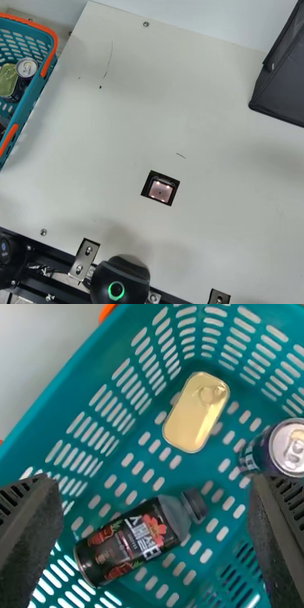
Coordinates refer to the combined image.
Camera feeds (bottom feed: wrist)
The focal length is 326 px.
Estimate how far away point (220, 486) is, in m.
0.444
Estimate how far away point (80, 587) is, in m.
0.375
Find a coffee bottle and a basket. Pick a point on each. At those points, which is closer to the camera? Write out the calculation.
Coffee bottle: pixel (130, 542), depth: about 36.9 cm
Basket: pixel (20, 437), depth: about 24.6 cm
Comparison: 24.6 < 36.9
Answer: basket
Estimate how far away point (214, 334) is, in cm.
38.3
